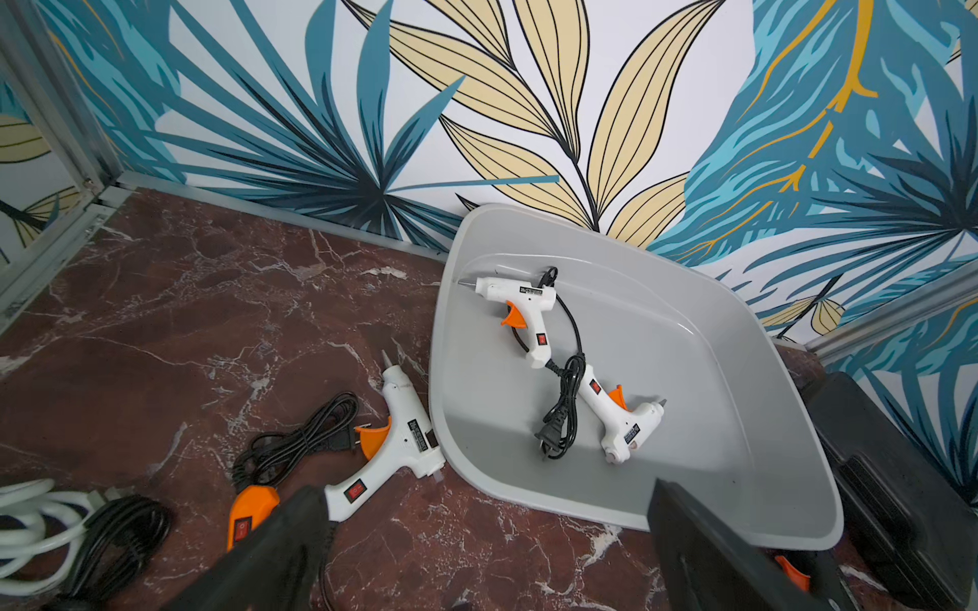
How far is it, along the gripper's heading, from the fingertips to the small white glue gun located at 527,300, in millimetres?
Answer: ~320 mm
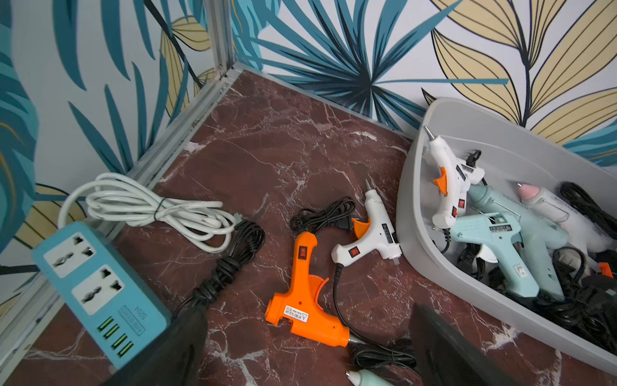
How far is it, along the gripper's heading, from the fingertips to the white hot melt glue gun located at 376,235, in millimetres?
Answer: ~196 mm
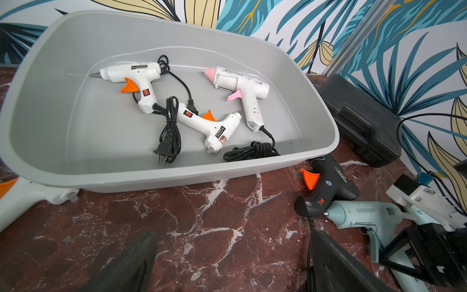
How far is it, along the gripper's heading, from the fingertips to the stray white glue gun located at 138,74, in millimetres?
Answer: ~259 mm
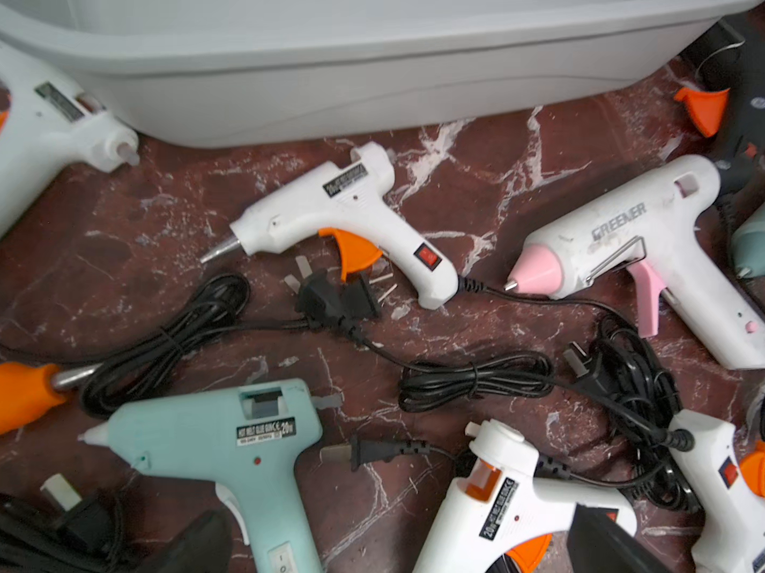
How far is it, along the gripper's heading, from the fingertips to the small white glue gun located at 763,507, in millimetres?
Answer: ~75 mm
